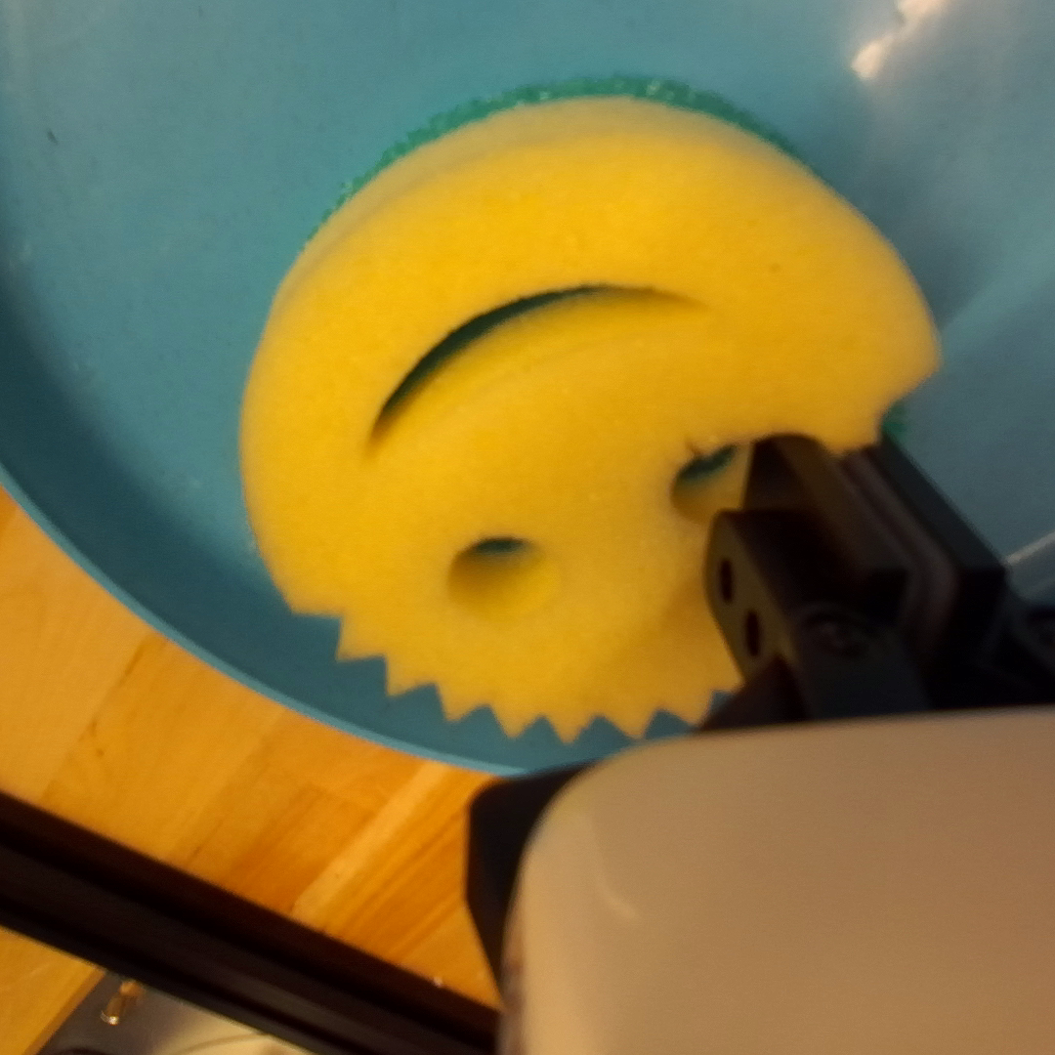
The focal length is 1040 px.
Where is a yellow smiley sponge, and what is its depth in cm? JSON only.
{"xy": [554, 412], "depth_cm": 14.2}
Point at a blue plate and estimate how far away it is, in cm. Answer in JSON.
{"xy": [88, 220], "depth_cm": 17.2}
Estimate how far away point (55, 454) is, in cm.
17.9
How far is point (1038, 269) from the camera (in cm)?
16.7
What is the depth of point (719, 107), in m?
0.156
